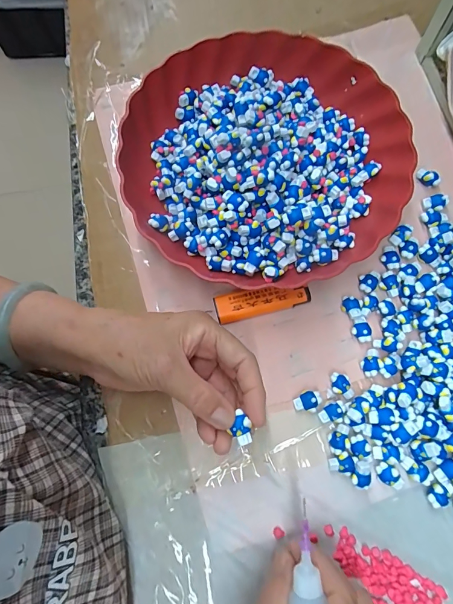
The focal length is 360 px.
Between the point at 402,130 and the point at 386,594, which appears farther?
the point at 402,130

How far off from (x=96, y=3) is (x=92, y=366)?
436 mm

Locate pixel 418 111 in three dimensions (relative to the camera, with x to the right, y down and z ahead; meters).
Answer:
(0.203, -0.201, 0.377)

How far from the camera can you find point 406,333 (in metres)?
0.296

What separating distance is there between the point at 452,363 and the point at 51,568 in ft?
0.983

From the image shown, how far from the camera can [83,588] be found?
0.667ft

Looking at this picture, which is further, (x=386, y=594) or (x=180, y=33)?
(x=180, y=33)

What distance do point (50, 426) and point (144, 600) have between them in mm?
142

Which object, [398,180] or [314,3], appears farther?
[314,3]

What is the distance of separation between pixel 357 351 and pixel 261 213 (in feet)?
0.461

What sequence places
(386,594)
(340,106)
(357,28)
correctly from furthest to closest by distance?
(357,28) → (340,106) → (386,594)

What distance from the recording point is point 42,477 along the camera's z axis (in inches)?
7.91

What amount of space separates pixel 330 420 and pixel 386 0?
0.473 m

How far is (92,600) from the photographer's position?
208 millimetres

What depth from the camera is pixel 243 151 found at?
298 millimetres

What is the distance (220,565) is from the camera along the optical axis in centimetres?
26.0

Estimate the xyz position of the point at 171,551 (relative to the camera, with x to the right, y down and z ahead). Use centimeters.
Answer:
(-4.0, 18.3, 26.2)

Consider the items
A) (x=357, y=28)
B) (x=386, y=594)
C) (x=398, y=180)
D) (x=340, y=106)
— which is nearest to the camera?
(x=386, y=594)

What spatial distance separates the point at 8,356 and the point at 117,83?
1.006 ft

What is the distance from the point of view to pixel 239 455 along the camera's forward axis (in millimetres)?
275

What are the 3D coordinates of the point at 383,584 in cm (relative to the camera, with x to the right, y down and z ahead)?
(11.0, 19.8, 25.0)

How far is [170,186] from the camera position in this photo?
31.6cm

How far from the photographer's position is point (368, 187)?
329mm
